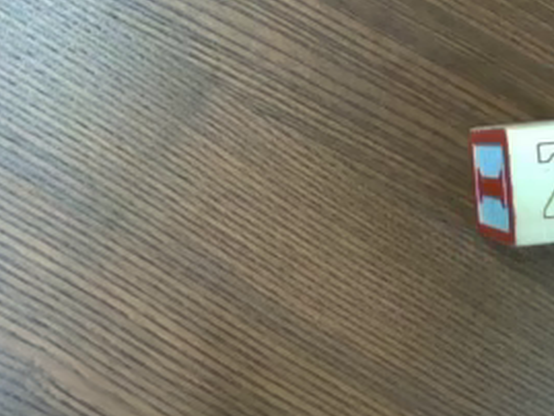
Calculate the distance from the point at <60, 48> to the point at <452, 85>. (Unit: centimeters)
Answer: 10.9 centimeters.
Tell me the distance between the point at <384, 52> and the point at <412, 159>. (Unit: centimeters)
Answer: 3.1 centimeters.
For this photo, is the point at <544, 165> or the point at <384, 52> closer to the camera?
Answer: The point at <544, 165>.
